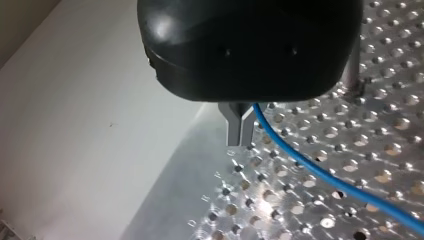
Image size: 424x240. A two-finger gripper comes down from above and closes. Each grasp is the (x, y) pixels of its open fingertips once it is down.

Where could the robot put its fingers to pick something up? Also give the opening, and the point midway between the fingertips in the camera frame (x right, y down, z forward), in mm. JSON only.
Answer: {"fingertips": [[279, 165], [299, 142]], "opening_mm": 21, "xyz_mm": [51, 17, 210]}

